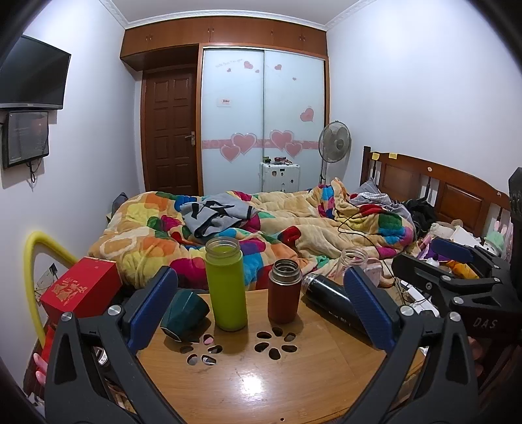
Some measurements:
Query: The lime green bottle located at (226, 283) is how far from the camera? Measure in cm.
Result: Approximately 29.9 centimetres.
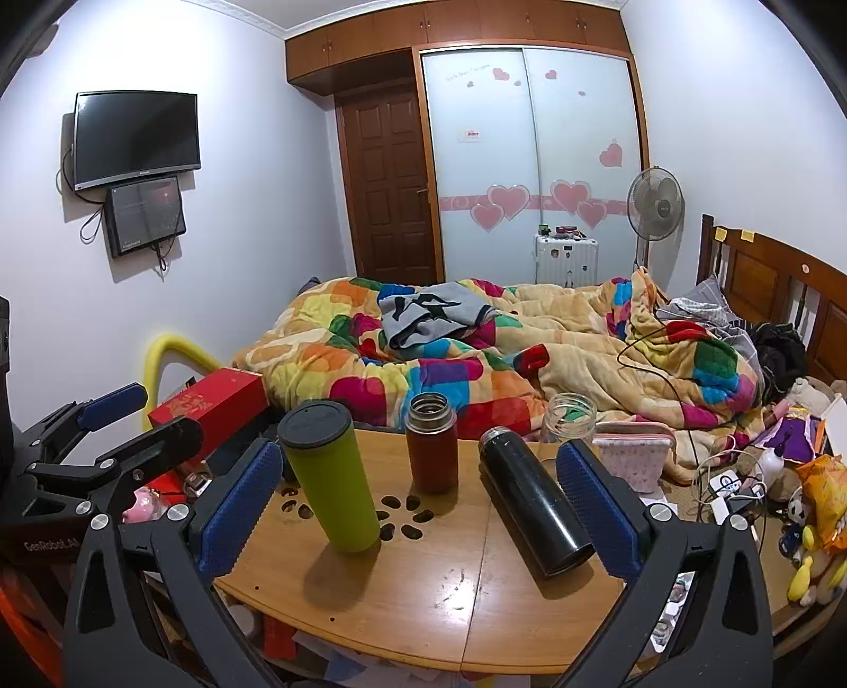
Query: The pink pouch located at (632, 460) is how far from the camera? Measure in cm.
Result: Approximately 48.9 centimetres.
